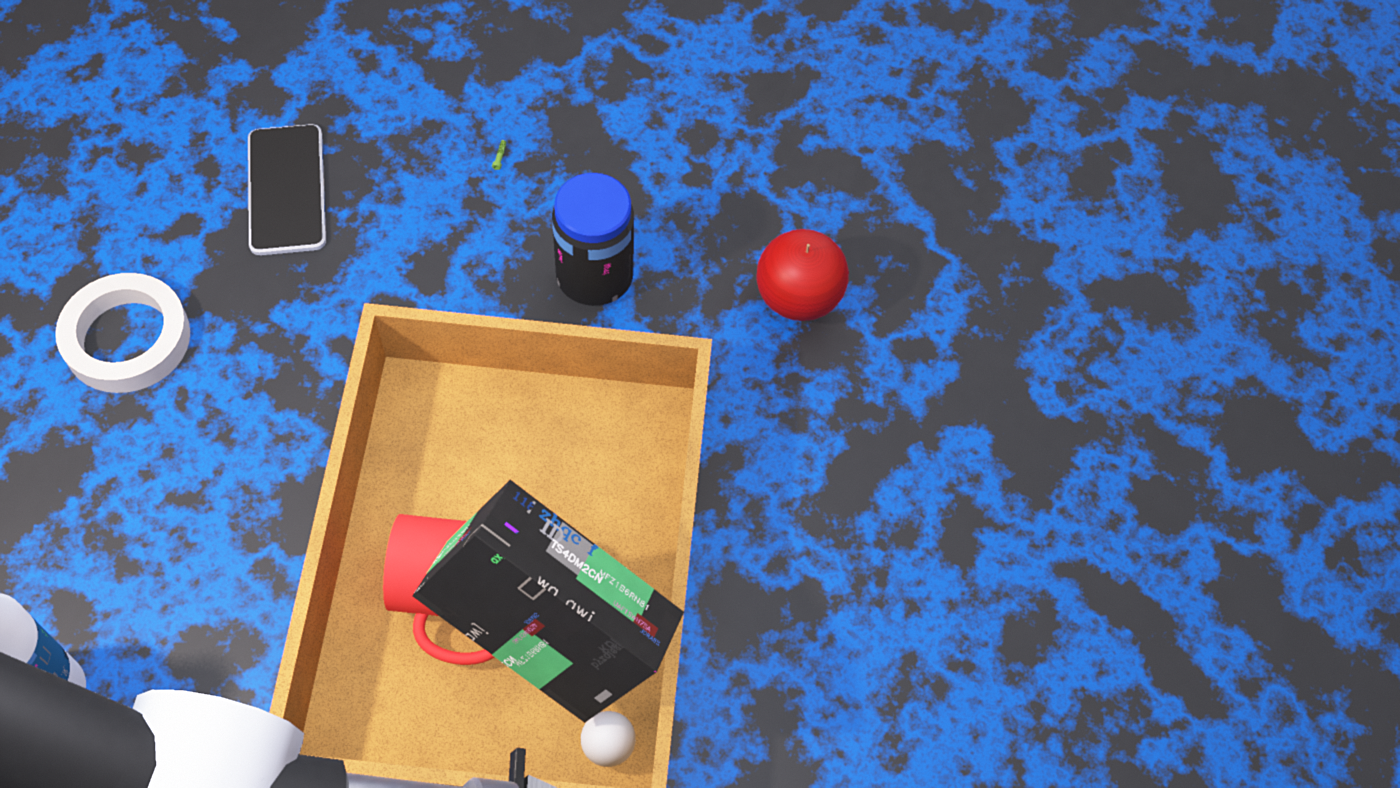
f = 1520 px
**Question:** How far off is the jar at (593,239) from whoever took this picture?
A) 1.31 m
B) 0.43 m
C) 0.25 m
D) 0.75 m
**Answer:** A

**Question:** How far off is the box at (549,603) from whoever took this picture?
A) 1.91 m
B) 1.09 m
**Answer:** B

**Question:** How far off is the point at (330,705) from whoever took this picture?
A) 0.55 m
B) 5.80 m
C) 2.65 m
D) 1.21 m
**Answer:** D

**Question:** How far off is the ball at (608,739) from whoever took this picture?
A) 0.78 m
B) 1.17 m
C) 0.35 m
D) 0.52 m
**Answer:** B

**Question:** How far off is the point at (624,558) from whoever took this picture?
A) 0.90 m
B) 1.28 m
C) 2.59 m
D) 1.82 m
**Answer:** B

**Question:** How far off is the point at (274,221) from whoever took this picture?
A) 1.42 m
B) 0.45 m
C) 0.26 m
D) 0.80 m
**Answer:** A

